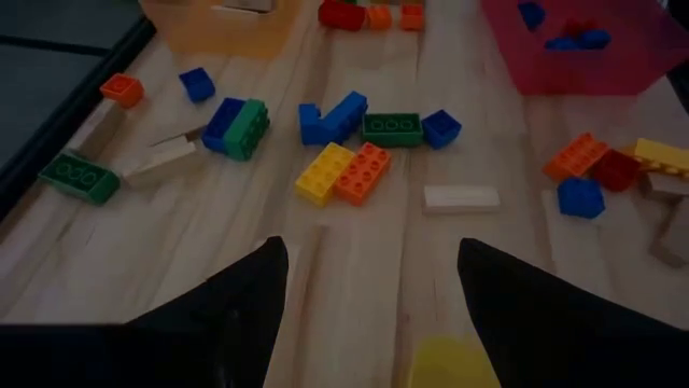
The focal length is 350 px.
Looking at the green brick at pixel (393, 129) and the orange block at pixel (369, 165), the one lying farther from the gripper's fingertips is the green brick.
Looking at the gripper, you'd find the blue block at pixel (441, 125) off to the right in this shot.
